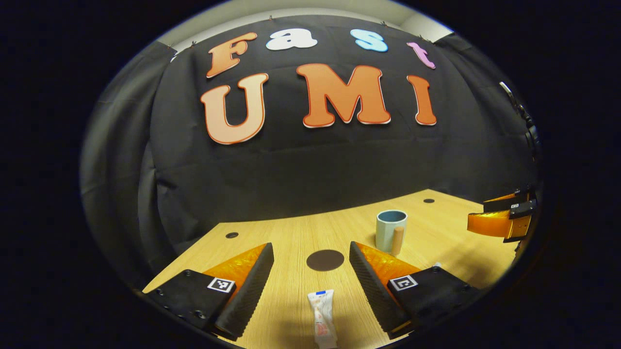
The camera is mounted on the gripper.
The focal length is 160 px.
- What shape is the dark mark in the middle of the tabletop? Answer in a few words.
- Round and flat
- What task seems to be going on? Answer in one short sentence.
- The gripper seems to be about to pick up the white tube from the table.
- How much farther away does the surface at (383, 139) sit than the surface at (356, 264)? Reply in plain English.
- The surface at (383, 139) is 49.5 cm farther back.
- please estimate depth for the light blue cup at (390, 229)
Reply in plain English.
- It's roughly 31.6 cm from the lens.
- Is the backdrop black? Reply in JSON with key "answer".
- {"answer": "yes"}
